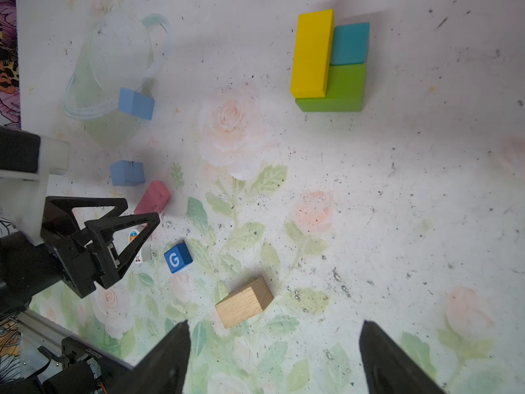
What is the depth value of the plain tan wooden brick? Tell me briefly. Measured from the camera, the plain tan wooden brick is 24.9 cm away.
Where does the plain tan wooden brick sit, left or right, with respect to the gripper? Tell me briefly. Relative to the gripper, the plain tan wooden brick is on the left.
